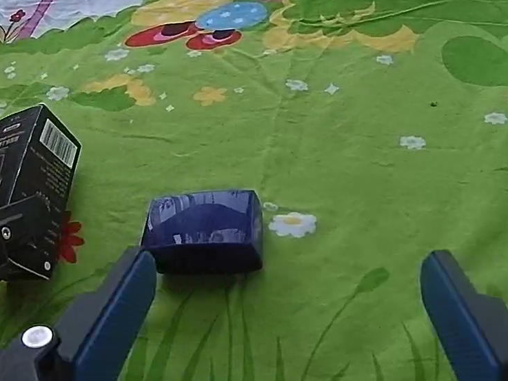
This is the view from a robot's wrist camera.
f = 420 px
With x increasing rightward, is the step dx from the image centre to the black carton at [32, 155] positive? No
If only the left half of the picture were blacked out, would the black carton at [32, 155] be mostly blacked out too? Yes
